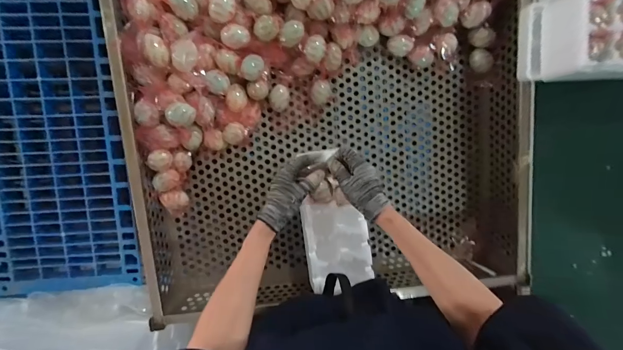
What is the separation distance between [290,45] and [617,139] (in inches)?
34.09

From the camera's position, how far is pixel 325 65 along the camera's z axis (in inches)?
24.76

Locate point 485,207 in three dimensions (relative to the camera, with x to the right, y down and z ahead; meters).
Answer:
(0.445, 0.082, 0.730)

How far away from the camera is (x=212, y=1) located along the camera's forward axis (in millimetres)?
525

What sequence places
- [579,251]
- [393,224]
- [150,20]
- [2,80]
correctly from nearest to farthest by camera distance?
1. [393,224]
2. [150,20]
3. [2,80]
4. [579,251]

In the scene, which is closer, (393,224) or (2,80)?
(393,224)

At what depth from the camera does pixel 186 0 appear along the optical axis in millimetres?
540

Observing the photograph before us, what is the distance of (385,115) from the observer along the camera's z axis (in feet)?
2.302

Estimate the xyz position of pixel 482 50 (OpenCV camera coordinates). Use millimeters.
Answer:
(386, -280, 643)

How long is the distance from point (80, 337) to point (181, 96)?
1.984 feet

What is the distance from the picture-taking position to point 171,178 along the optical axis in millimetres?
617

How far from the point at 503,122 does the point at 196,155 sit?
71.9 cm

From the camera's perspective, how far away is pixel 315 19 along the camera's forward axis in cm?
58.2

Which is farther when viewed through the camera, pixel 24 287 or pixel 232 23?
pixel 24 287

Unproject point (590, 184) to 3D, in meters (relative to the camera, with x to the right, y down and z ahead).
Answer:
(0.785, 0.026, 0.802)

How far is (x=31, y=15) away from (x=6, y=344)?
703mm

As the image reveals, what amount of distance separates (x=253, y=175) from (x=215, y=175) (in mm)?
90

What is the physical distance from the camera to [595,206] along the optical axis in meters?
0.776

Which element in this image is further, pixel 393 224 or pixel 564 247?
pixel 564 247

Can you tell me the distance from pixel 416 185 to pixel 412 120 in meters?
0.167

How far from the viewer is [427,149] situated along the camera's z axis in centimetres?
72.6

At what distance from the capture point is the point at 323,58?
60.9 centimetres

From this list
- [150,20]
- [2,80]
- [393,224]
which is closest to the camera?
[393,224]
